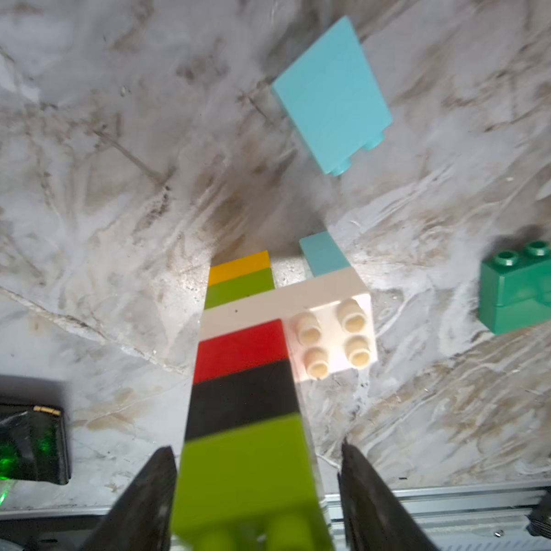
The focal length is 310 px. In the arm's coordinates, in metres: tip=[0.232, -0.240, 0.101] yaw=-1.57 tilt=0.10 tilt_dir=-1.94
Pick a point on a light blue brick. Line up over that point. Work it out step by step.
Light blue brick: pixel (326, 90)
Spot straight below the gripper: (244, 294)
Error right in the picture ≈ 0.035 m
Error up in the picture ≈ 0.095 m
Picture right, in the arm's axes = (cos(yaw), sin(yaw)) = (cos(-1.57), sin(-1.57)) = (0.001, -1.000)
Picture up, in the arm's axes = (-sin(yaw), cos(yaw)) = (1.000, 0.001)
Move = error right × picture right + error up × picture up = 0.035 × (0.001, -1.000) + 0.095 × (1.000, 0.001) = (0.095, -0.035) m
Goal = tip + move = (0.232, -0.240) + (0.095, -0.035) = (0.327, -0.275) m
Length of the move = √(0.095² + (-0.035)²) = 0.101 m
Lined up to begin with (within 0.02 m)? 0.101 ≥ 0.02, so no
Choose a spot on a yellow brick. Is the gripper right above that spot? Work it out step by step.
Yellow brick: pixel (253, 262)
Spot straight below the gripper: (244, 294)
Error right in the picture ≈ 0.005 m
Error up in the picture ≈ 0.025 m
Picture right, in the arm's axes = (cos(yaw), sin(yaw)) = (cos(-1.57), sin(-1.57)) = (0.001, -1.000)
Picture up, in the arm's axes = (-sin(yaw), cos(yaw)) = (1.000, 0.001)
Move = error right × picture right + error up × picture up = 0.005 × (0.001, -1.000) + 0.025 × (1.000, 0.001) = (0.025, -0.005) m
Goal = tip + move = (0.232, -0.240) + (0.025, -0.005) = (0.257, -0.245) m
Length of the move = √(0.025² + (-0.005)²) = 0.025 m
Lined up (within 0.02 m)? 0.025 ≥ 0.02, so no
